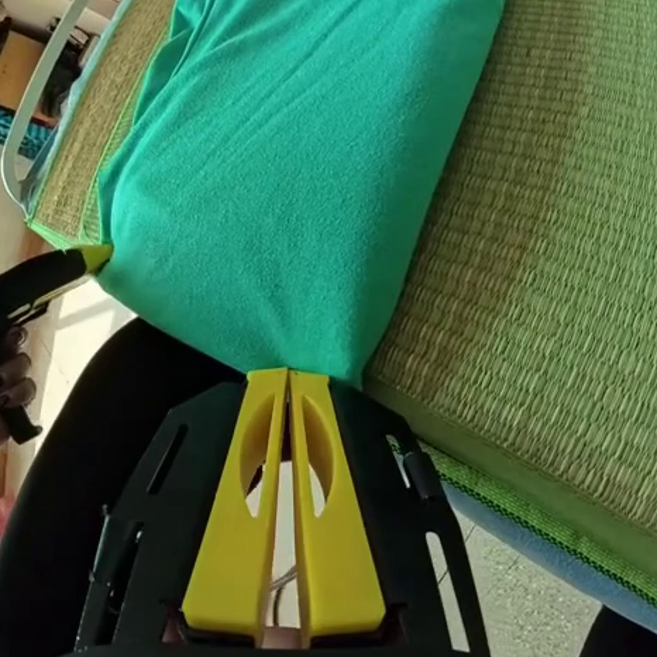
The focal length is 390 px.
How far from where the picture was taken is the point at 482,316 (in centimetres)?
17.0

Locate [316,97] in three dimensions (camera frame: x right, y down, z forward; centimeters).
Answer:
(-0.4, -13.0, 20.5)

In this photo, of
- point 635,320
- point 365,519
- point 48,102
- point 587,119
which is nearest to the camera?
point 365,519

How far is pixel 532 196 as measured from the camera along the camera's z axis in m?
0.17

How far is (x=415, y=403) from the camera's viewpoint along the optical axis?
0.577 ft

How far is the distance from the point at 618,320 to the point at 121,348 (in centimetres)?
33.6

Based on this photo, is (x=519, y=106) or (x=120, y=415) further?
(x=120, y=415)

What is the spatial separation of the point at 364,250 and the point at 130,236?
0.19 meters

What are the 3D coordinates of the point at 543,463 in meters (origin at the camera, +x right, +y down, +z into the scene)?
(0.089, 0.051, 0.142)

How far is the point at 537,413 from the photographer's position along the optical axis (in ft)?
0.49

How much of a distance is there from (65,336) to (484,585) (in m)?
2.23

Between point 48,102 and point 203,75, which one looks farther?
point 48,102

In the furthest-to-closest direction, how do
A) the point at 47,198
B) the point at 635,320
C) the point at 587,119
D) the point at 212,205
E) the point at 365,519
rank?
the point at 47,198
the point at 212,205
the point at 587,119
the point at 635,320
the point at 365,519

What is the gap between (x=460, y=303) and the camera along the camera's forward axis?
178 mm

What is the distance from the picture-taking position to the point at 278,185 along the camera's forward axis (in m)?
0.20

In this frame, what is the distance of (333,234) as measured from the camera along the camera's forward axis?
6.84 inches

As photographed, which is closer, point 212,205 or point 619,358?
point 619,358

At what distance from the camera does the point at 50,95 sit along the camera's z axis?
1599 millimetres

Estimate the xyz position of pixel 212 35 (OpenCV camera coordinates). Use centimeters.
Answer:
(-9.1, -25.7, 28.5)

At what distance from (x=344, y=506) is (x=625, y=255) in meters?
0.16

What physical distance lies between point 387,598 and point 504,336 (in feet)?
0.43

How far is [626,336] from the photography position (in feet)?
0.45

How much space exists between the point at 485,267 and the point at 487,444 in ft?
0.26
